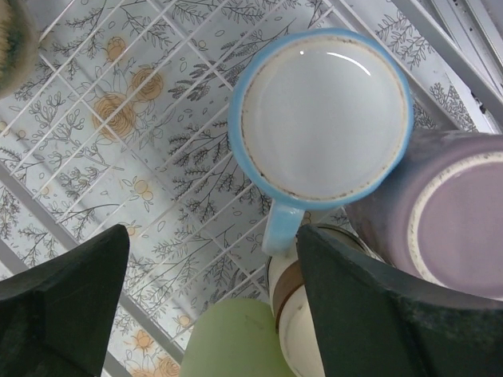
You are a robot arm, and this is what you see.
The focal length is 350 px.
Prompt: Suppose the green mug is dragged straight away from the light blue cup. Which way does it move in the camera's view, right or left?
Response: left

Prompt: Suppose the green mug leans over sideways onto the light blue cup. Which side of the green mug should be propped, right or left, camera's view?
Response: right

